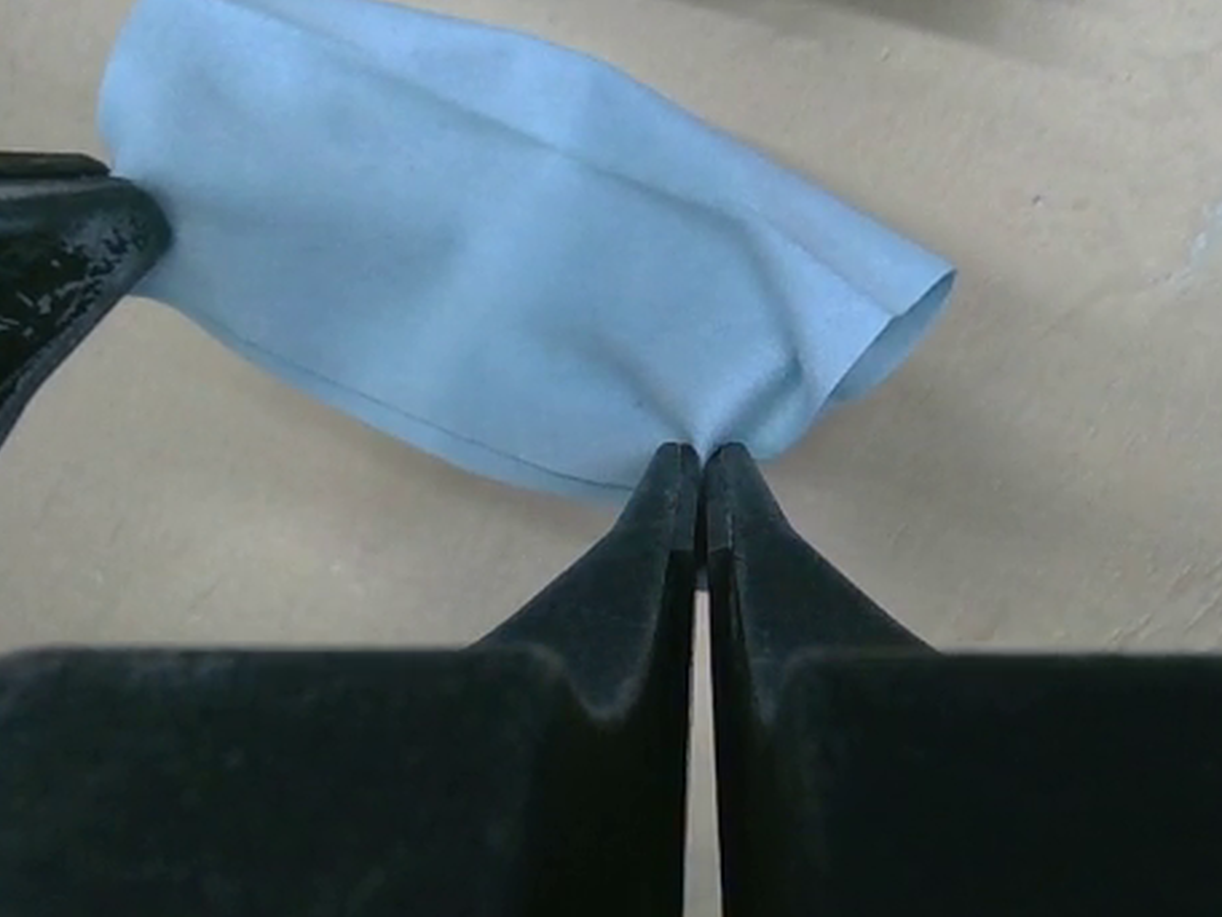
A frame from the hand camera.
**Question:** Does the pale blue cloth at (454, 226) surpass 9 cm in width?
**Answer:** no

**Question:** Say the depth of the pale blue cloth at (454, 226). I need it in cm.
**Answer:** approximately 16.3 cm

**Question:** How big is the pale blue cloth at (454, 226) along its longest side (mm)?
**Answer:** approximately 117 mm

